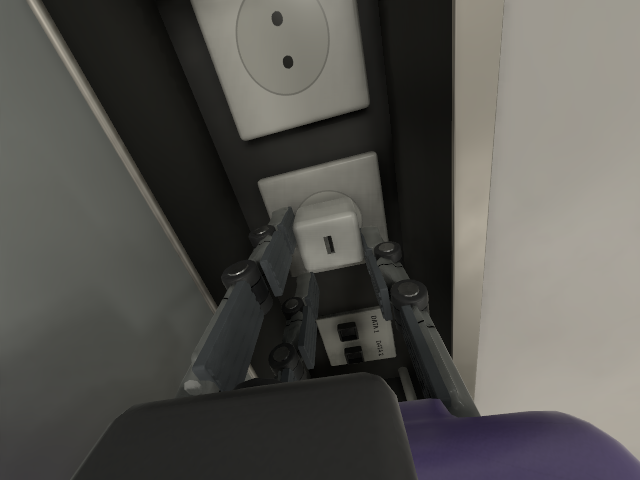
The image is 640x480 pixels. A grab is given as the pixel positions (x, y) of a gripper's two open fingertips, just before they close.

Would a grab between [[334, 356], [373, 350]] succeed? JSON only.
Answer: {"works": true}

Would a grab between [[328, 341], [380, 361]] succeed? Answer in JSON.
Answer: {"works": true}

